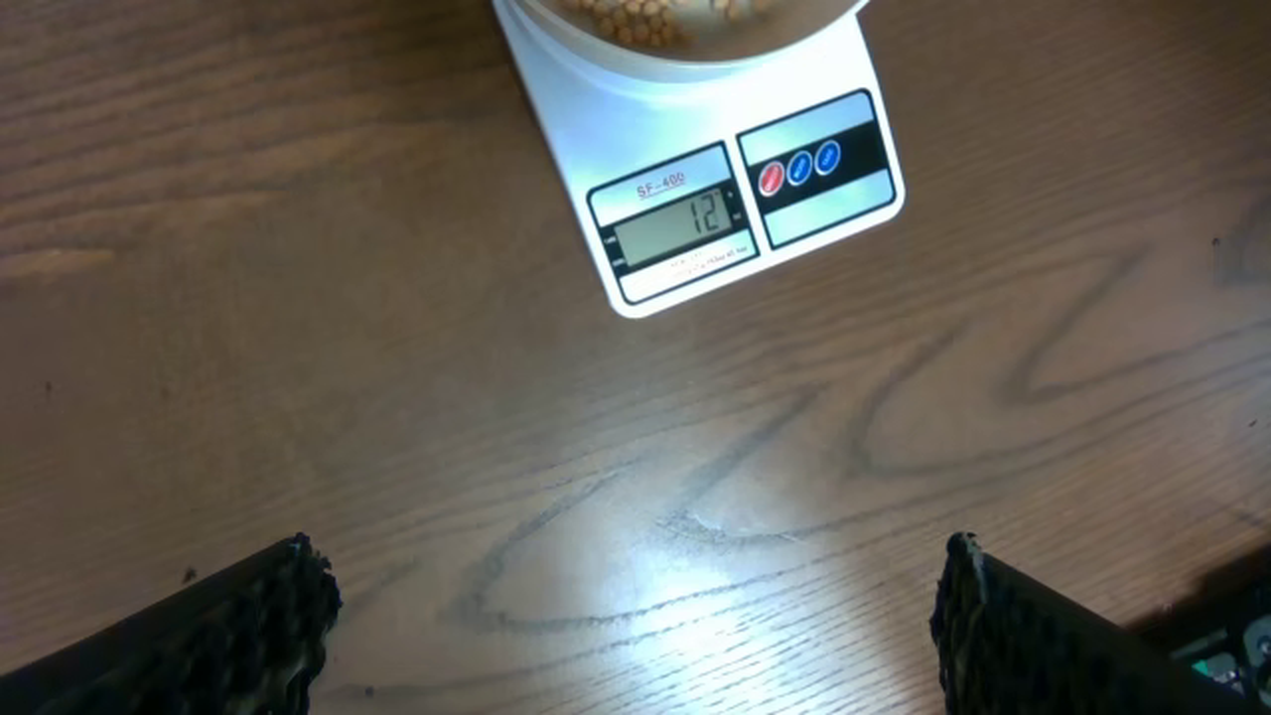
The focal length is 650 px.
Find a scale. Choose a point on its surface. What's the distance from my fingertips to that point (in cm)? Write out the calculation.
Where the fingertips would meet: at (635, 585), depth: about 9.5 cm
Scale: at (729, 167), depth: about 29.1 cm
Ahead = object depth - fingertip depth = 29.1 - 9.5 = 19.6 cm
Right of the fingertips: about 4.0 cm
Down from the fingertips: about -11.9 cm
Straight-line distance = sqrt(ahead^2 + right^2 + down^2) = sqrt(19.6^2 + 4.0^2 + (-11.9)^2) = 23.3 cm
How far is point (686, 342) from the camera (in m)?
0.315
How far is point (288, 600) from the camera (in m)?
0.088
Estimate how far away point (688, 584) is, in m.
0.325
